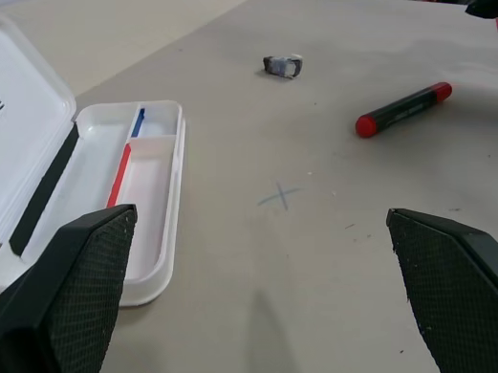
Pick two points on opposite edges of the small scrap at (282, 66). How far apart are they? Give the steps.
True size ≈ 4.1 cm
Edges: (265, 66), (301, 66)
Size in the image = 301 − 265 = 36 px
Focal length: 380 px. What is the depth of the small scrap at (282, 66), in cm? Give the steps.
Distance = focal length × true size / size in the image = 380 × 4.1 / 36 = 43.3 cm
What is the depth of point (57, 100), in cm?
31.1
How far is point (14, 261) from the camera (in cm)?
20.3
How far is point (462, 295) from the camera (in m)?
0.071
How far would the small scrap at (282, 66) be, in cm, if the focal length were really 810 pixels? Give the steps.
Distance = focal length × true size / size in the image = 810 × 4.1 / 36 = 92.2 cm
